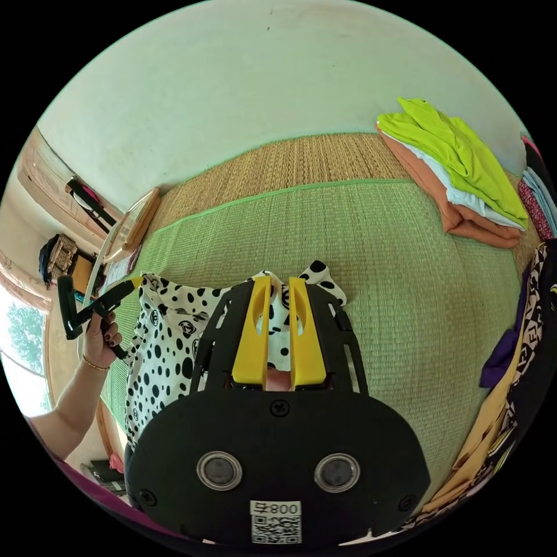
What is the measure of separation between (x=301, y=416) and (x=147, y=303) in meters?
0.371

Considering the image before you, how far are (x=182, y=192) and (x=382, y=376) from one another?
71.8 cm

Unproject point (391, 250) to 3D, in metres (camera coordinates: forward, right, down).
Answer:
(0.195, 0.156, -0.044)

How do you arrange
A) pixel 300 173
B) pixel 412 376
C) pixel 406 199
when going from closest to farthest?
1. pixel 412 376
2. pixel 406 199
3. pixel 300 173

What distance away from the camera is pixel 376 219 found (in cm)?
21.8

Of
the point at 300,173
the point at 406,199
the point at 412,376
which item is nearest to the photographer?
the point at 412,376

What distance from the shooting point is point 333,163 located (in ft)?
0.945

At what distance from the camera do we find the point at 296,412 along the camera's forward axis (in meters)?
0.043

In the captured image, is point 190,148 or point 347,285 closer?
point 347,285

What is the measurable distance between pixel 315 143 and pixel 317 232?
0.308 metres

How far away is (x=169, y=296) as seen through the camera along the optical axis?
0.265m

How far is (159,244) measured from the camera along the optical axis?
1.300ft

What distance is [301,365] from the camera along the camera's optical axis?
0.064 metres

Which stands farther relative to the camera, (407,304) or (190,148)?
(190,148)

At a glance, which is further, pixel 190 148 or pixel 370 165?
pixel 190 148

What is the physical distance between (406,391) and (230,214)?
41.8cm

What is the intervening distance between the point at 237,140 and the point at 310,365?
1.953ft

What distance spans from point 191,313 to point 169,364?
115 millimetres

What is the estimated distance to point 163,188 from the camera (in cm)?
52.2

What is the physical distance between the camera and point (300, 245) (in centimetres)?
24.4

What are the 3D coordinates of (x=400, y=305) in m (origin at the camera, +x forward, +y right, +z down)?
(0.168, 0.148, 0.029)

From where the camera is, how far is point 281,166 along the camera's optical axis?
33.0 centimetres

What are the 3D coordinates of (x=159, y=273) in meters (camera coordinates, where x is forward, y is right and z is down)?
(0.344, -0.307, -0.021)
